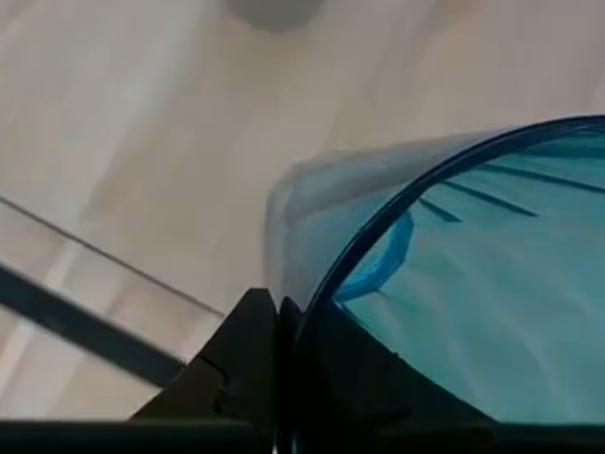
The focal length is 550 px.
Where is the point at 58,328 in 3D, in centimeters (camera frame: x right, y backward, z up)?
(-7.2, -15.6, -3.0)

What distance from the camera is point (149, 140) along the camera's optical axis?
28.7 cm

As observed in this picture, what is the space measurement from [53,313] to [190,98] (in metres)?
0.165

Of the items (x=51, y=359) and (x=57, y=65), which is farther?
(x=51, y=359)

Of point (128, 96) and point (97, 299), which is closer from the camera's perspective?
point (128, 96)

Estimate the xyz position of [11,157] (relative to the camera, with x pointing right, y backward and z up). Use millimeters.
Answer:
(-155, -275, 37)

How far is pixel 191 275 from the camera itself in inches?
11.52

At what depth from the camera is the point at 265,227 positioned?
0.981 feet

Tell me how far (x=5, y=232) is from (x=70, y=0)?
0.467ft

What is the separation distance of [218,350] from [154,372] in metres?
0.097

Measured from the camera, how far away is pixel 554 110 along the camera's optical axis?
0.374 metres

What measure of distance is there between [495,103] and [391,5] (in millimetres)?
104

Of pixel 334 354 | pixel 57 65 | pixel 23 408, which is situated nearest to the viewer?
pixel 334 354

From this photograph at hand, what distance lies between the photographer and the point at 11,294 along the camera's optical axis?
6.02 inches

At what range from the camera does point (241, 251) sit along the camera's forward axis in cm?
29.7

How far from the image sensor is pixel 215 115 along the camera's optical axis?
29.2 centimetres

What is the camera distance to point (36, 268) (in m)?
0.320

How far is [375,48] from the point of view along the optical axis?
30.5cm

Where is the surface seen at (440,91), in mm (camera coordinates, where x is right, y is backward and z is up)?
(85, -361, 86)

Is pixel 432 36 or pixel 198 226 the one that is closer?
pixel 198 226

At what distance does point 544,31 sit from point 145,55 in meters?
0.254

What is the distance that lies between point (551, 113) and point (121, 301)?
0.975 ft

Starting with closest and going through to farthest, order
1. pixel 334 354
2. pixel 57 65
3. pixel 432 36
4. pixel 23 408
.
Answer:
pixel 334 354
pixel 57 65
pixel 23 408
pixel 432 36
